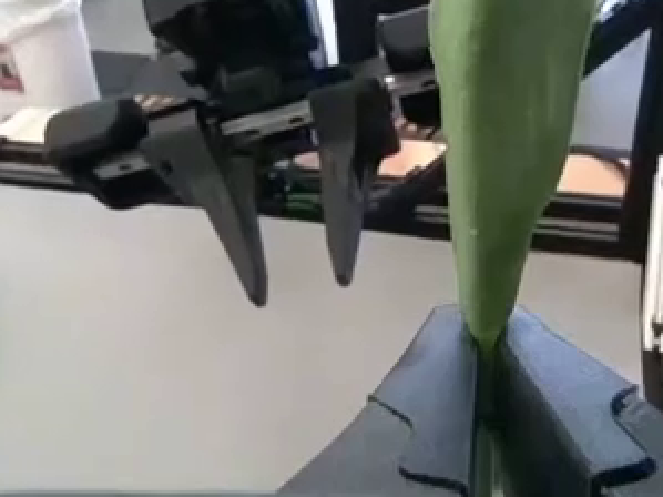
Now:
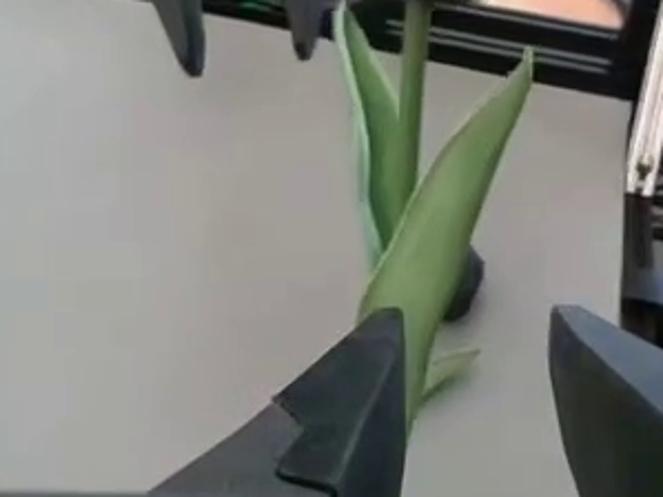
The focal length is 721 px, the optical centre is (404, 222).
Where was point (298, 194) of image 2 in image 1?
[345, 374]
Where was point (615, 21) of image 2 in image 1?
[619, 188]
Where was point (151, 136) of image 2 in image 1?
[214, 329]
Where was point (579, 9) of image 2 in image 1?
[584, 182]
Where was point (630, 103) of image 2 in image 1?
[640, 266]
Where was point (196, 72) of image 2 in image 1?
[261, 303]
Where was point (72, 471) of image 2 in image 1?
out of view
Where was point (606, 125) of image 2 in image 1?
[620, 287]
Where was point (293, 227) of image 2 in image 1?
[342, 406]
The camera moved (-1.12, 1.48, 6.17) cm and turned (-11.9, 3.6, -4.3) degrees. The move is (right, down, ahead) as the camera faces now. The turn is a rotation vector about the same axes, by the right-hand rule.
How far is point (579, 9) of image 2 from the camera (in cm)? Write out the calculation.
Match in image 1: (584, 182)
Lens distortion: small
With the camera's turn undone = (584, 182) rotated by (11.9, -3.6, 4.3) degrees = (550, 42)
Parallax in y = 42 − 9 = 33 px
Pixels from centre = 42 − 222 = -180 px
Depth = (focal length × move down − pixels from centre × move ahead) / parallax = (721 × 1.48 − (-180) × 6.17) / 33 = (1067.08 − (-1110.6)) / 33 = 2177.68 / 33 = 66.0 cm
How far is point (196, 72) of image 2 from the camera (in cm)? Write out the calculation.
Match in image 1: (261, 303)
Lens distortion: small
With the camera's turn undone = (261, 303) rotated by (11.9, -3.6, 4.3) degrees = (213, 140)
Parallax in y = 140 − 72 = 68 px
Pixels from centre = 140 − 222 = -82 px
Depth = (focal length × move down − pixels from centre × move ahead) / parallax = (721 × 1.48 − (-82) × 6.17) / 68 = (1067.08 − (-505.94)) / 68 = 1573.02 / 68 = 23.1 cm
